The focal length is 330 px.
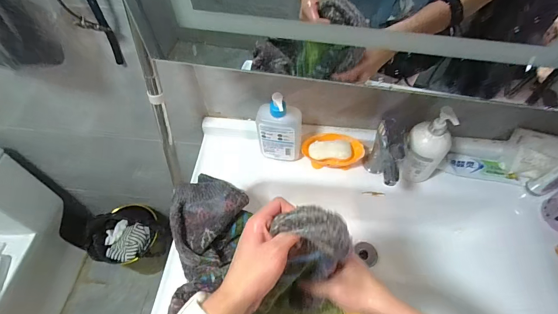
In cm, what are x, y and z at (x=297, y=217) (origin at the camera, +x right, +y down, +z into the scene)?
(1.9, 6.1, 33.3)

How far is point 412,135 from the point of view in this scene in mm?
622

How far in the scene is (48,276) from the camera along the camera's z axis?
3.930ft

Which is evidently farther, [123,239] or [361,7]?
[123,239]

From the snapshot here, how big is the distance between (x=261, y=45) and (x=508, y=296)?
2.437 ft

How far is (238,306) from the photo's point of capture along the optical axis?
0.30 m

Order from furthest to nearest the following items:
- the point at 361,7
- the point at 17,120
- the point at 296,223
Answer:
the point at 17,120 > the point at 361,7 > the point at 296,223

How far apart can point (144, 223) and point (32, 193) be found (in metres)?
0.36

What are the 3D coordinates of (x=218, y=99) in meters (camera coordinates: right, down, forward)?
(-0.133, -0.126, 0.710)

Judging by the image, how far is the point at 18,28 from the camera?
0.51 metres

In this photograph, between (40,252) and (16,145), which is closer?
(16,145)

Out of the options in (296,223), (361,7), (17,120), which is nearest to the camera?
(296,223)

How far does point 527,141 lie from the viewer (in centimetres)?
64.0

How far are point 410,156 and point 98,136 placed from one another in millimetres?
909

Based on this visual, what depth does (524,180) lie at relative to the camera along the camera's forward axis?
2.238 feet

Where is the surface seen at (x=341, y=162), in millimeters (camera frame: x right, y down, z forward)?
(133, 13, 699)

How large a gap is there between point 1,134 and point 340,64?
102.3 cm

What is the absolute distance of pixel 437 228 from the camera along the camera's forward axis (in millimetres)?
747

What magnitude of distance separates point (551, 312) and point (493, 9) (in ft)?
1.93

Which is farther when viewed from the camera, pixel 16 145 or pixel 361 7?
pixel 16 145

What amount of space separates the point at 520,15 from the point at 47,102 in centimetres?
118.1

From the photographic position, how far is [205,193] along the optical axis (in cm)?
65.3

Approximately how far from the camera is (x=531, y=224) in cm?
63.9
